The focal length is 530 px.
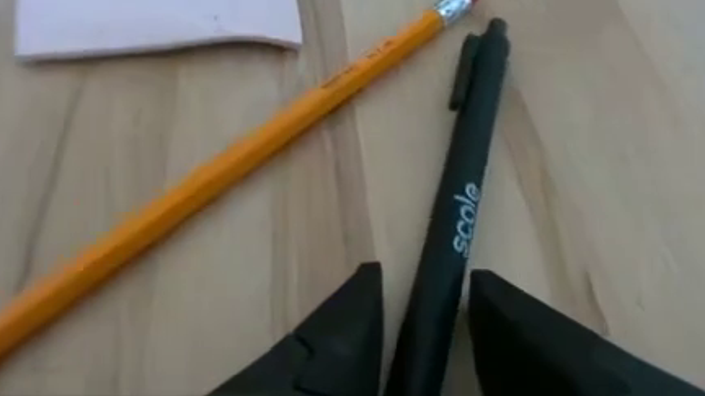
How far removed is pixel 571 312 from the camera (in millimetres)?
110

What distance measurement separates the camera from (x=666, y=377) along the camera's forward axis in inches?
2.41

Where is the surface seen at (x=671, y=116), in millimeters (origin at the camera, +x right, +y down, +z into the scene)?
(85, -22, 136)

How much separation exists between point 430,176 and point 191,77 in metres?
0.068

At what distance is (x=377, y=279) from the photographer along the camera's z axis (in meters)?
0.100

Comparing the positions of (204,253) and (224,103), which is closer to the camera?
(204,253)

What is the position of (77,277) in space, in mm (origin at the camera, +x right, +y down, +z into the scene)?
(-55, 16, 108)

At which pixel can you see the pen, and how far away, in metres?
(456, 215), 0.112 metres

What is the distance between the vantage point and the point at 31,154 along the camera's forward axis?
12.8cm

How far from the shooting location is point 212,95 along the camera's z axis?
0.138 meters

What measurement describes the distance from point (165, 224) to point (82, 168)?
29mm

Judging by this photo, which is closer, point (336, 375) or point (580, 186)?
point (336, 375)

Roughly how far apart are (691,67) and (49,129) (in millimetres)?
172

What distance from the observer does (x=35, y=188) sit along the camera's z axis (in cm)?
12.4

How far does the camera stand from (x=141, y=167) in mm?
127

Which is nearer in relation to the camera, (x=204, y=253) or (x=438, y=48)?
(x=204, y=253)

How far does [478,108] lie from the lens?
0.127 meters

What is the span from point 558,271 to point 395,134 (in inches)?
2.02
